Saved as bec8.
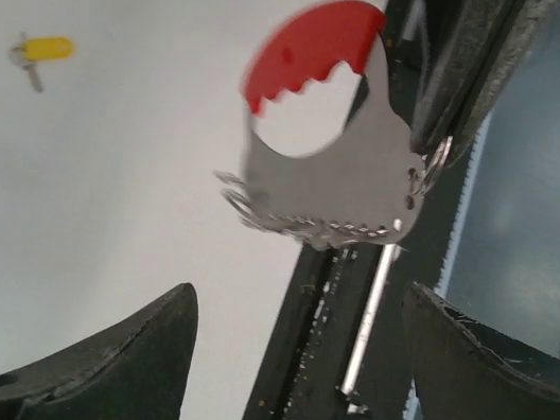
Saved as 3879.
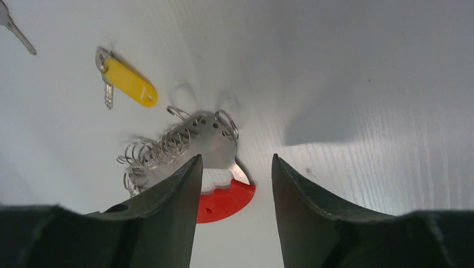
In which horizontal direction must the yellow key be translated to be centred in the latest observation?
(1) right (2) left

(1)

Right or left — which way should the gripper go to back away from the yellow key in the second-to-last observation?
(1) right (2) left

(1)

